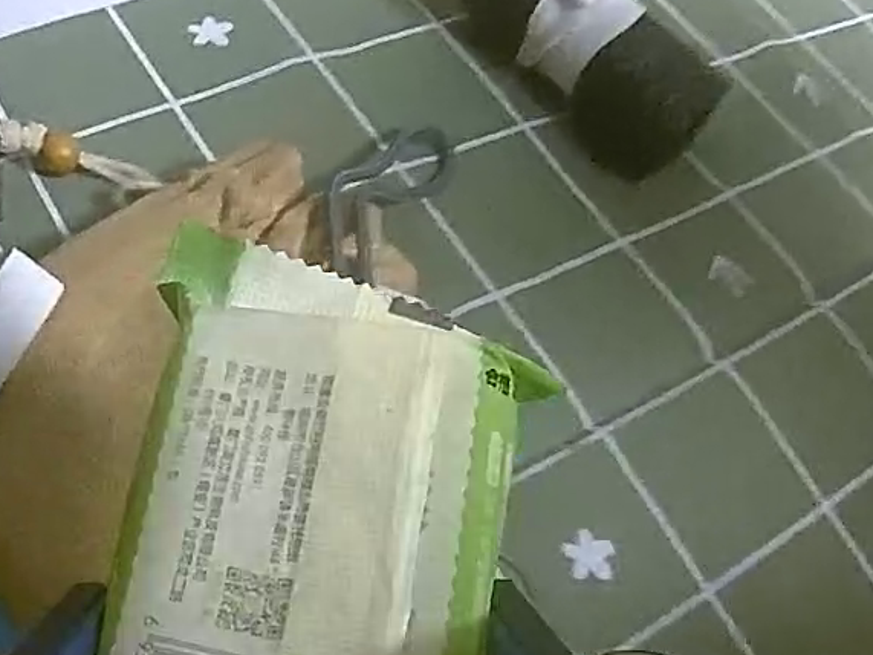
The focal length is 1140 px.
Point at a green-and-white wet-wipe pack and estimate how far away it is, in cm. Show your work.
Pixel: (291, 651)
Edges: (117, 567), (483, 631)
Apparent size = √((483 - 117)² + (631 - 567)²) = 372 px
True size ≈ 4.5 cm
Distance from the camera = focal length × true size / apparent size = 1140 × 4.5 / 372 = 13.8 cm
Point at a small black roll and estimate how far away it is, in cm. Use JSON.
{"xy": [649, 91], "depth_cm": 32.5}
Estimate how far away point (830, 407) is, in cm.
30.0
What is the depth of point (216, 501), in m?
0.141
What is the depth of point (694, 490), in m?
0.280
